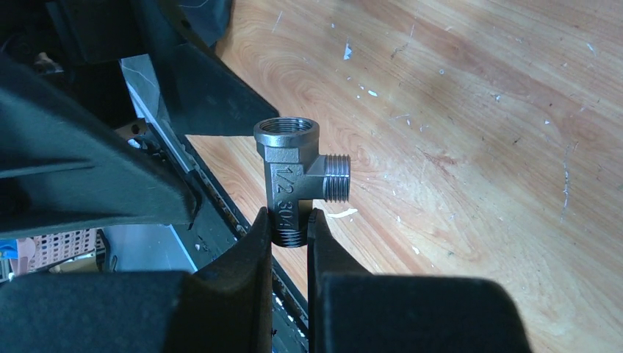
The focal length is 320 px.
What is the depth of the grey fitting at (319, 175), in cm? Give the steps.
True size ≈ 3.3 cm
Edges: (266, 185), (349, 171)
Apparent size = √((349 - 266)² + (185 - 171)²) = 84 px
Distance = focal length · true size / apparent size = 320 · 3.3 / 84 = 12.6 cm
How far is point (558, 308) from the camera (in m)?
0.18
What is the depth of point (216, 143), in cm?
40.9
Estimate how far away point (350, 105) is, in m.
0.26
